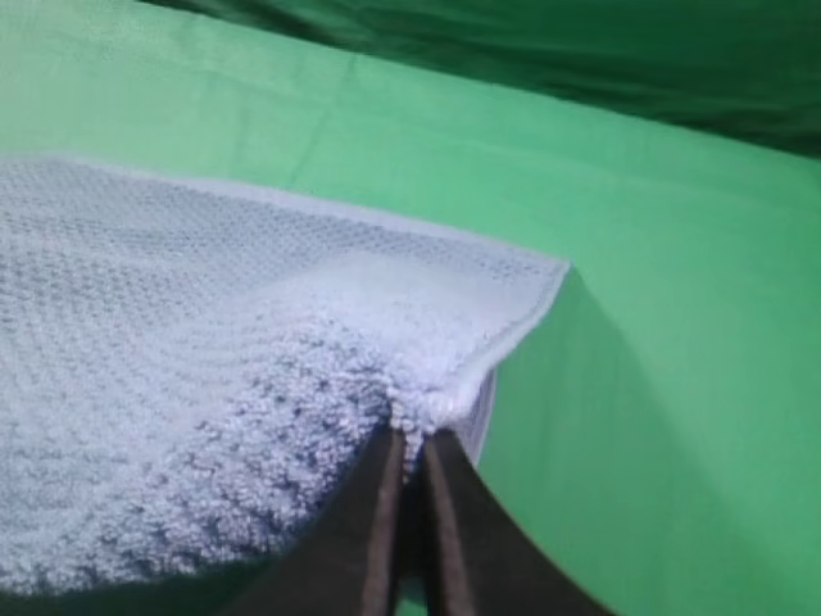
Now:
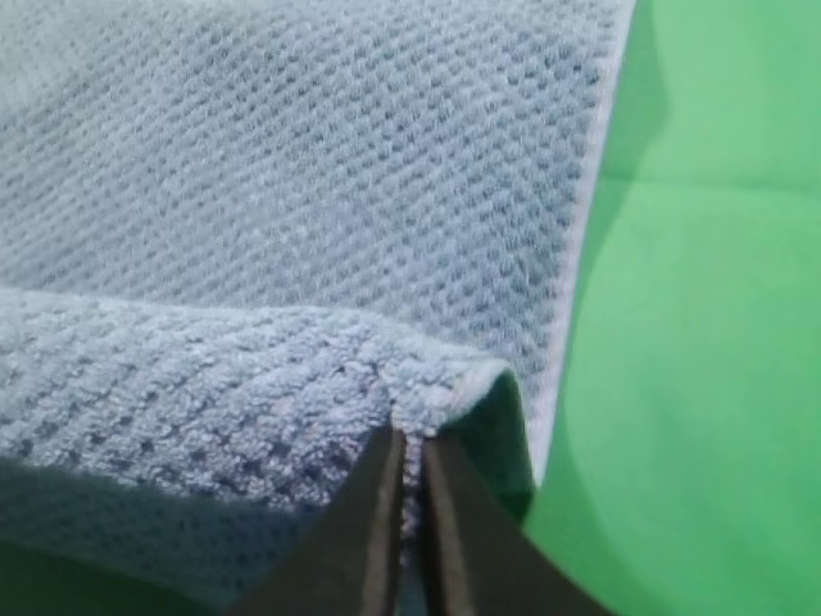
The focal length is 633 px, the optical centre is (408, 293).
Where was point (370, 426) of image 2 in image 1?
moved
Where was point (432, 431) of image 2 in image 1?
moved
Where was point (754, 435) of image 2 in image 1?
out of view
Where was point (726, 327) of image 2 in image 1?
out of view
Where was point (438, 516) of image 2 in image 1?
on the gripper
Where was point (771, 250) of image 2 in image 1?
out of view
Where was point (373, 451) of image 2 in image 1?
on the gripper
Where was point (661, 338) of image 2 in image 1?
out of view
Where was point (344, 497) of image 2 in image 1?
on the gripper
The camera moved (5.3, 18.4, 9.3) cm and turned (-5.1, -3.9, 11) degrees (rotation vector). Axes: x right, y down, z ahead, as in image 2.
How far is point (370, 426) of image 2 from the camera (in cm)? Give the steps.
Same point in image 1: it moved, so can't triangulate
Depth by eye ≈ 11.8 cm
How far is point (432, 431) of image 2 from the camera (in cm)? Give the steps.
Same point in image 1: it moved, so can't triangulate
Depth by eye ≈ 11.0 cm
